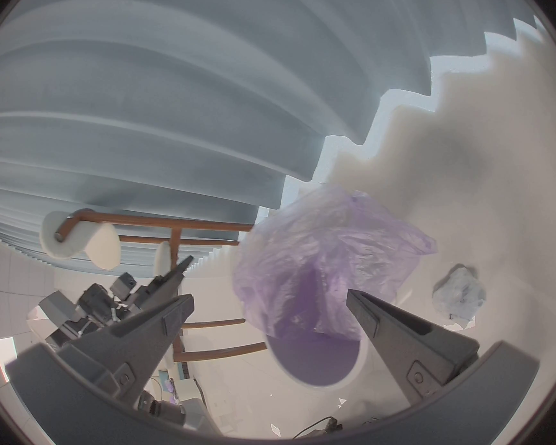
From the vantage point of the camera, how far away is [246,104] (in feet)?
1.02

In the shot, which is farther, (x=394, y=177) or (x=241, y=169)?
(x=241, y=169)

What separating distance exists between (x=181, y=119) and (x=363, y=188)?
18.05 inches

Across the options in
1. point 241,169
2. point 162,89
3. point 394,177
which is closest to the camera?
point 162,89

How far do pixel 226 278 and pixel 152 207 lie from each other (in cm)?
74.0

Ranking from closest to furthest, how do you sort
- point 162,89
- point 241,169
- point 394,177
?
point 162,89
point 394,177
point 241,169

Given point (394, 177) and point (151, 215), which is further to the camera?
point (151, 215)

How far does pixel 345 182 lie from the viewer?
45.7 centimetres

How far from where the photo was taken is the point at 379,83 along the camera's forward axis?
0.29m

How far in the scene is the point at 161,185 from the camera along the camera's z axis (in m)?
0.40

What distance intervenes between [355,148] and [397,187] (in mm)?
168

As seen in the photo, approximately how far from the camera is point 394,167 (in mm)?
346

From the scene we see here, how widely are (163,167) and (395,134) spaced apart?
0.62m

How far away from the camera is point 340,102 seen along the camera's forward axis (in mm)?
280

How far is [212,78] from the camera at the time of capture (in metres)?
0.25

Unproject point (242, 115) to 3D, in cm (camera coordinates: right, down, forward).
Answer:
(-7.8, -23.5, 32.0)

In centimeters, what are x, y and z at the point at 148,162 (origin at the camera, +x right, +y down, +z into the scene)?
(-33.9, -15.6, 35.0)

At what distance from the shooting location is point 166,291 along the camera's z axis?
10.62 inches

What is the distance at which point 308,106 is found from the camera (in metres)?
0.31

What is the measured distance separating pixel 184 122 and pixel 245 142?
0.466ft

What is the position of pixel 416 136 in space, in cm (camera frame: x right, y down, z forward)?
(33.0, -19.9, 29.8)

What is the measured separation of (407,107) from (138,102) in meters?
0.61

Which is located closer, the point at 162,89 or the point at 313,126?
the point at 162,89
